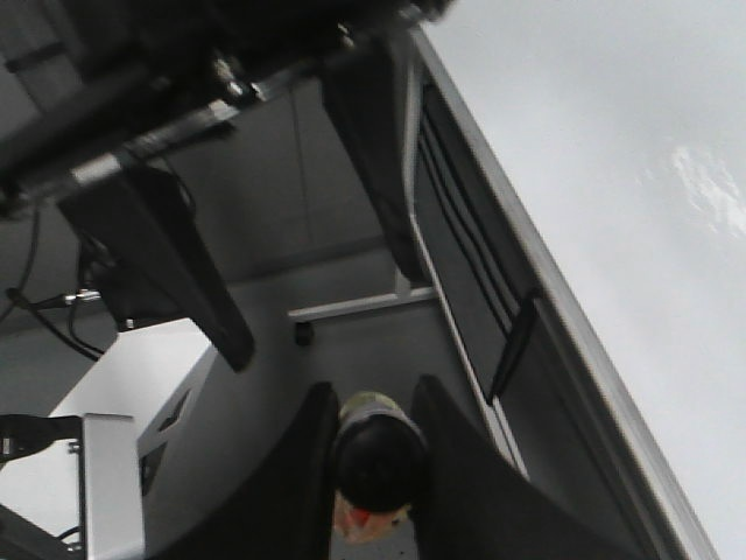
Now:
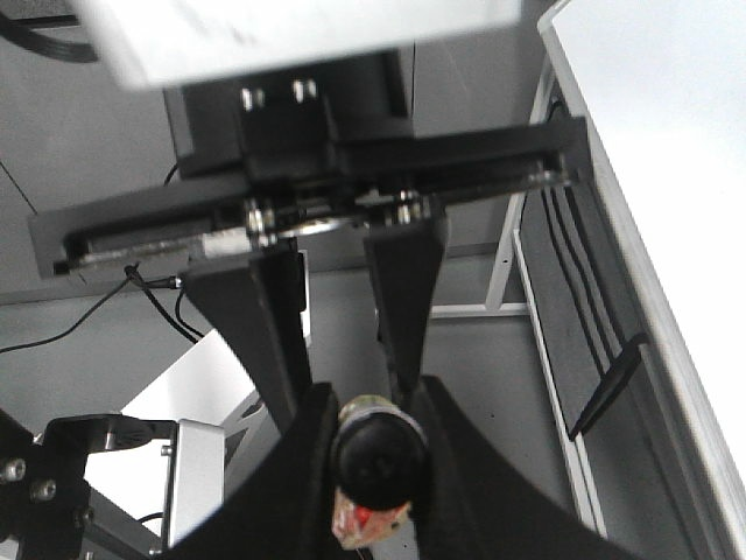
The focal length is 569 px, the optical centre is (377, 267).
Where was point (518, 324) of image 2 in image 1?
[428, 308]
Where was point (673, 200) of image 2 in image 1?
[542, 159]
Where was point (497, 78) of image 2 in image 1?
hidden
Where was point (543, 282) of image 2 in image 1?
[444, 260]
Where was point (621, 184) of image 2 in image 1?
[497, 152]
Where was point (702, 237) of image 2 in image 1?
[571, 189]
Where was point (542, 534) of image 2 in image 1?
on the gripper
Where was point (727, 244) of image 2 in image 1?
[592, 191]
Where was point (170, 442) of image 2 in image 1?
[76, 440]
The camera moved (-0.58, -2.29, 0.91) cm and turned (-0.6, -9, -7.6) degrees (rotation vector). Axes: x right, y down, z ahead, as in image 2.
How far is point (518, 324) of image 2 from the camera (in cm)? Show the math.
Match in image 1: (428, 308)
Lens distortion: small
With the camera's turn undone = (428, 308) rotated by (0.6, 9, 7.6) degrees = (514, 316)
Shift in y = 316 - 324 = -8 px, too small to triangulate
Depth by eye ~ 153.6 cm
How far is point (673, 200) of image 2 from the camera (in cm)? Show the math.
Match in image 1: (542, 159)
Lens distortion: small
With the camera's turn undone = (542, 159) rotated by (0.6, 9, 7.6) degrees = (659, 176)
Shift in y = 176 - 200 = -24 px
Pixels from centre = 176 - 267 = -91 px
Depth = (focal length * move down - pixels from centre * move ahead) / shift = (569 * (-2.29) - (-91) * 0.91) / (-24) = (-1303.01 - (-82.81)) / (-24) = -1220.2 / (-24) = 50.8 cm
